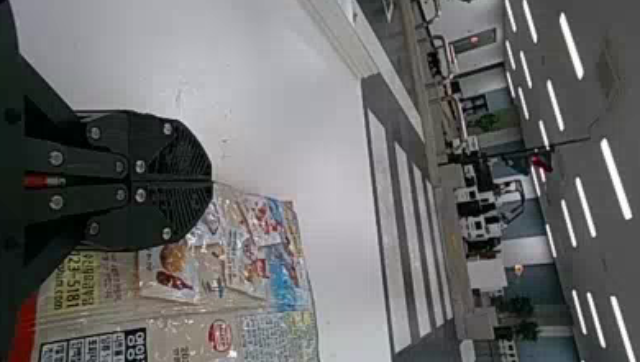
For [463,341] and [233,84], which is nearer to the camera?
[233,84]

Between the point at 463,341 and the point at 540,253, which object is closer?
the point at 463,341

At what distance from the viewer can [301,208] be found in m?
0.396

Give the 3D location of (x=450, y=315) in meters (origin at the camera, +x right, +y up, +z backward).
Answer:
(2.051, -2.119, -5.582)

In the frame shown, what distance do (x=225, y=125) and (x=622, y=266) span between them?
7.618 m

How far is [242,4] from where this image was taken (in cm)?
36.9

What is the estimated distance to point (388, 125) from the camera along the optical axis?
4.200m

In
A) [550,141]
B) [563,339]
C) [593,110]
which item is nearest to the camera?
[593,110]

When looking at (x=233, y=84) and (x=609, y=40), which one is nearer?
(x=233, y=84)

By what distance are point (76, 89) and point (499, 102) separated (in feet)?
50.244

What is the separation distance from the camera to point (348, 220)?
0.513 meters

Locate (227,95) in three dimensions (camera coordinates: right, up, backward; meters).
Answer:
(-0.082, 0.076, -0.316)

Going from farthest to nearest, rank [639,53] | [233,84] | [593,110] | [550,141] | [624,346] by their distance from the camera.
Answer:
1. [550,141]
2. [624,346]
3. [593,110]
4. [639,53]
5. [233,84]

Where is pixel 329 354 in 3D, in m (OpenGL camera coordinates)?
(0.010, -0.190, -0.389)

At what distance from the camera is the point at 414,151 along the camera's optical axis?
5.458 metres

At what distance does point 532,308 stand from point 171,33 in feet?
51.996

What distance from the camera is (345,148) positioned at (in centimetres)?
56.1

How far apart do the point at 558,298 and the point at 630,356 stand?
7.148m

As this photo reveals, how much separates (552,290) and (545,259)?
3.701 ft

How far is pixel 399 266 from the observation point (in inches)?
137.03

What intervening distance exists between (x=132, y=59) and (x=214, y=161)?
91mm

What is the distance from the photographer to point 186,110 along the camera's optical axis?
26.9 cm

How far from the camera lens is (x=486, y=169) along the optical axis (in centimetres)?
959.9
